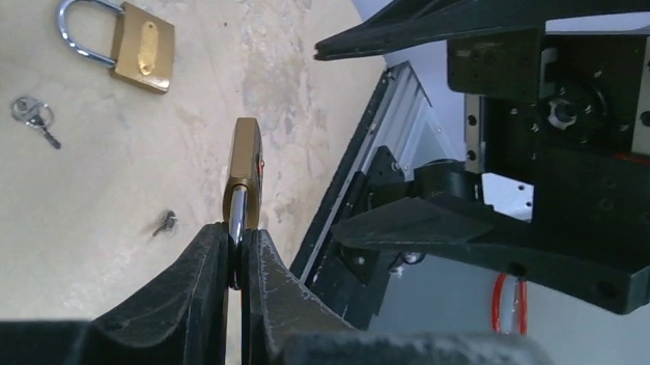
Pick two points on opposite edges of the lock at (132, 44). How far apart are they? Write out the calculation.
Physical size ≈ 9.9 cm
Opposite edges: (58, 7), (173, 65)
Size in the image = sqrt((173 - 58)^2 + (65 - 7)^2) = 129 px
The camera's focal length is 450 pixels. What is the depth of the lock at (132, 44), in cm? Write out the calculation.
Distance = focal length * physical size / size in the image = 450 * 9.9 / 129 = 34.5 cm
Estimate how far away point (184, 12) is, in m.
0.435
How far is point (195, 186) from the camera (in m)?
0.408
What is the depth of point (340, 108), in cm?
60.4
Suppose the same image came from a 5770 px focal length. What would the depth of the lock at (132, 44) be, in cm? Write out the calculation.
Distance = focal length * physical size / size in the image = 5770 * 9.9 / 129 = 442.8 cm
